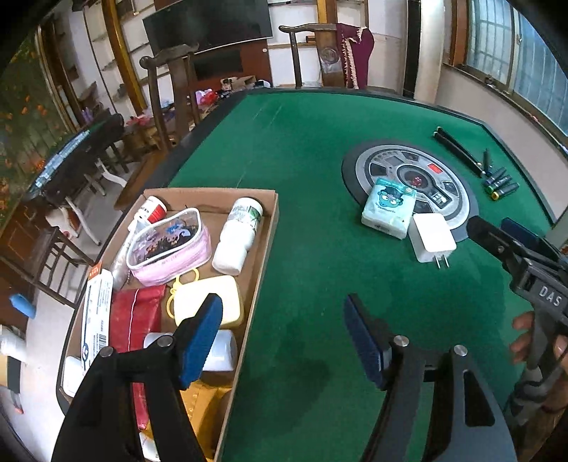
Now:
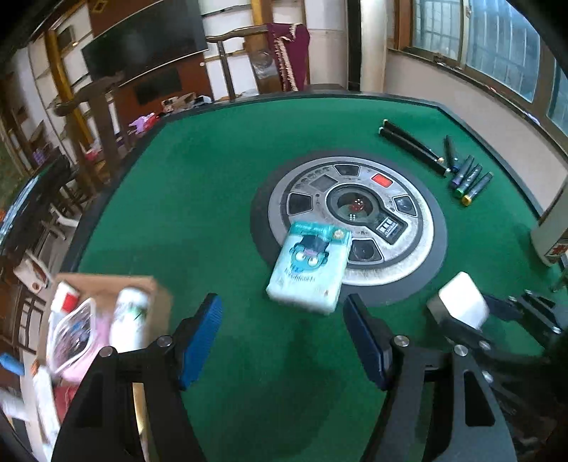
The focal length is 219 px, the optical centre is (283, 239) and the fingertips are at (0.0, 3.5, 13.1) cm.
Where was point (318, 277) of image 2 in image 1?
[397, 211]
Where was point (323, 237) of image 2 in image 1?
[399, 190]
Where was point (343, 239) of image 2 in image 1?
[412, 193]
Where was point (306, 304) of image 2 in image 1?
[389, 225]
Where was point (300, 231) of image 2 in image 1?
[384, 184]
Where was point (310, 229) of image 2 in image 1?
[389, 183]
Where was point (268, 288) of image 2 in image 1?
[363, 212]
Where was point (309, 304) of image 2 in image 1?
[391, 225]
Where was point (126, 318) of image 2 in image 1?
[246, 218]
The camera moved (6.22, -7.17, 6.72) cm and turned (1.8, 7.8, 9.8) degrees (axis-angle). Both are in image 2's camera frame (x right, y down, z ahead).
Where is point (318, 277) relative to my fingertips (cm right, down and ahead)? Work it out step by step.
In image 1: (397, 211)
Lens distortion: too large to triangulate
Depth ≈ 16.6 cm
Right of the camera ≈ 2.8 cm
Down from the camera ≈ 3.0 cm
From the fingertips = (right, down, depth) - fingertips = (2.8, 3.0, 16.6) - (0.0, 3.5, 13.1) = (2.8, -0.5, 3.5) cm
Would closing now pinch that exact spot? no
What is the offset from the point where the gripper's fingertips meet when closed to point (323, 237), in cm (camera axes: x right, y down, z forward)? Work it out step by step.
In image 1: (399, 190)
Lens distortion: too large to triangulate
Depth ≈ 18.8 cm
Right of the camera = (x - centre x) × depth / focal length = (323 - 283) × 18.8 / 219 = 3.4 cm
Down from the camera = (y - centre y) × depth / focal length = (237 - 239) × 18.8 / 219 = -0.2 cm
From the fingertips = (right, down, depth) - fingertips = (3.4, -0.2, 18.8) - (0.0, 3.5, 13.1) = (3.4, -3.7, 5.7) cm
Would closing now pinch that exact spot? no
